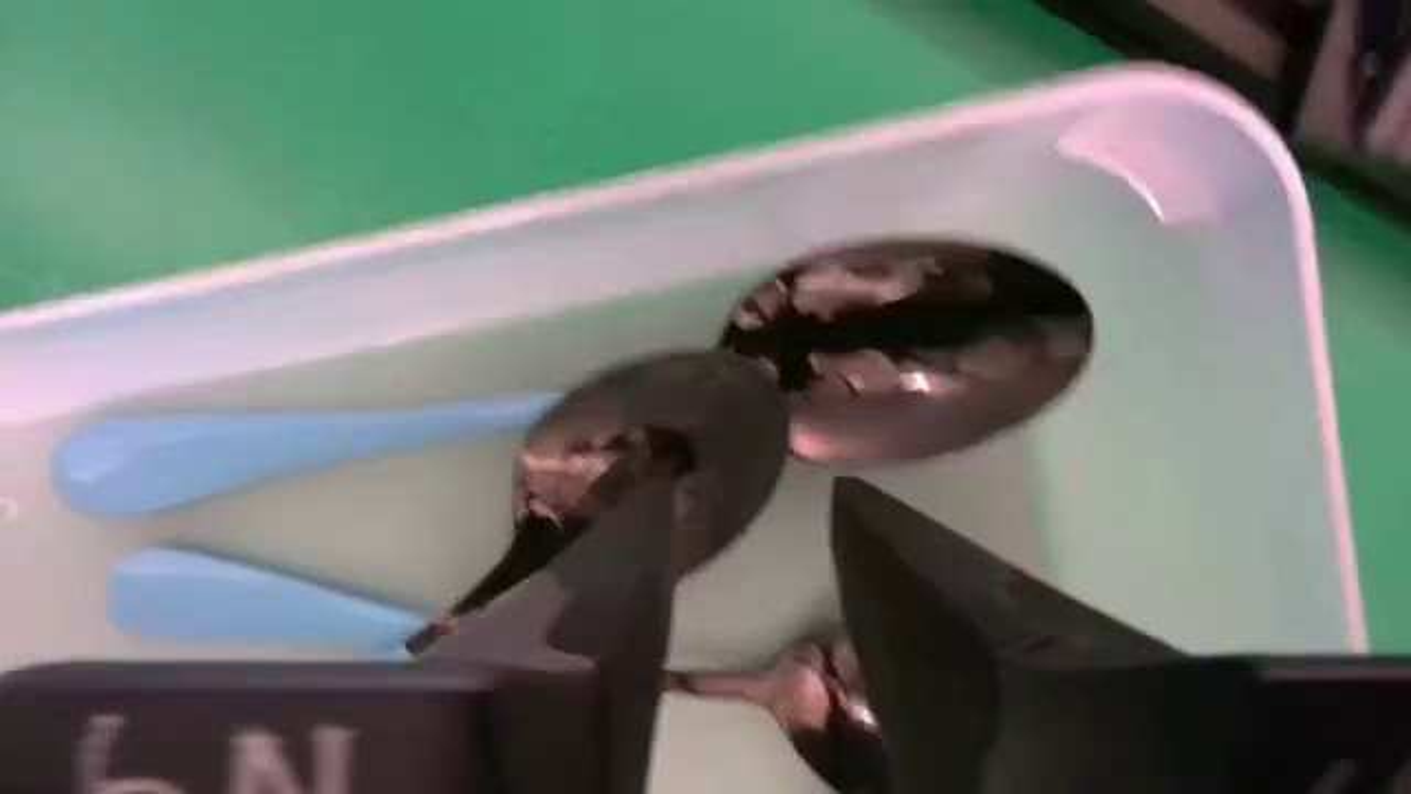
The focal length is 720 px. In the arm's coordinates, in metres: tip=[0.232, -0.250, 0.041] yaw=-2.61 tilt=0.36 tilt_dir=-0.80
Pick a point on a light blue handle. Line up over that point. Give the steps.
Light blue handle: at (188, 596)
Going straight down, the gripper lands at: (769, 497)
Error right in the image ≈ -0.129 m
Error up in the image ≈ -0.028 m
Image right, in the arm's axes = (cos(yaw), sin(yaw)) = (cos(-2.61), sin(-2.61)) = (-0.862, -0.507)
Image up, in the arm's axes = (-sin(yaw), cos(yaw)) = (0.507, -0.862)
Move = error right × image right + error up × image up = -0.129 × (-0.862, -0.507) + (-0.028) × (0.507, -0.862) = (0.097, 0.090) m
New position = tip + move = (0.232, -0.250) + (0.097, 0.090) = (0.329, -0.160) m
Length of the move = √(0.097² + 0.090²) = 0.132 m
Lined up already (within 0.02 m)? 0.132 ≥ 0.02, so no
